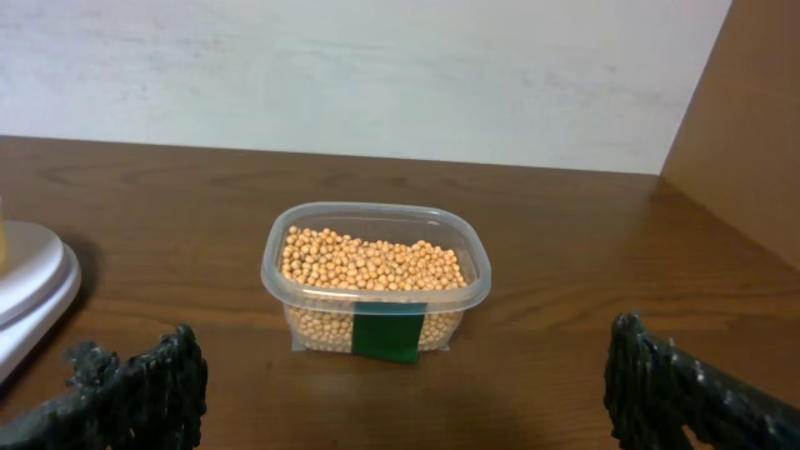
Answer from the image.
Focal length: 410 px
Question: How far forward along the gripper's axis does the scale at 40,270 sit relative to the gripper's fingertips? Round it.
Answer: ~17 centimetres

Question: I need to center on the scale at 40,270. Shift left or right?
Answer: left

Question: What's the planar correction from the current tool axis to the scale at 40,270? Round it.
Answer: left: 26 centimetres; down: 8 centimetres

